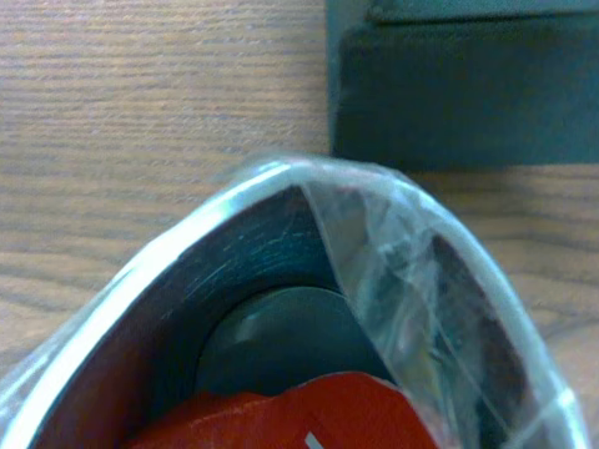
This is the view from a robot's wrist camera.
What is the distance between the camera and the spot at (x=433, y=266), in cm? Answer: 13.2 cm from the camera.
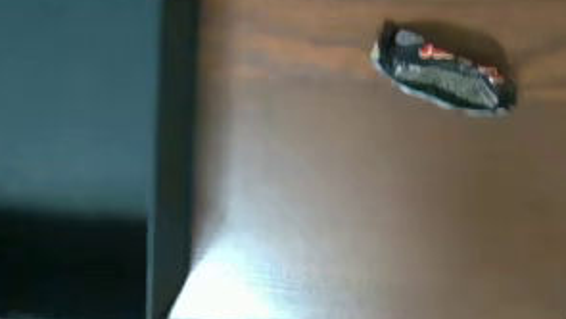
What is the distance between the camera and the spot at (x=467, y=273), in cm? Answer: 38.4 cm from the camera.
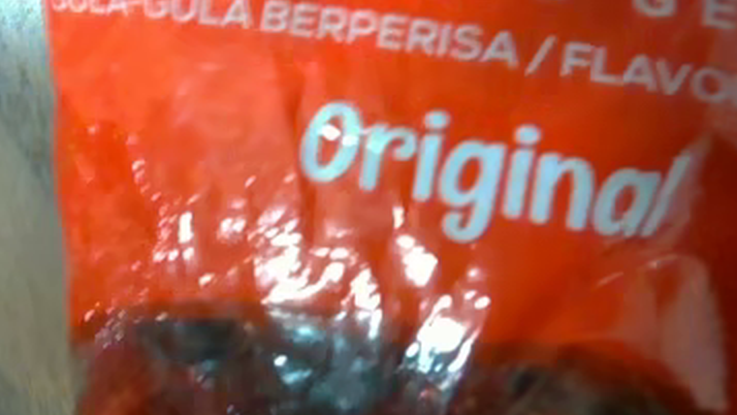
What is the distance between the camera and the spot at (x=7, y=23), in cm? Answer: 8.9 cm from the camera.
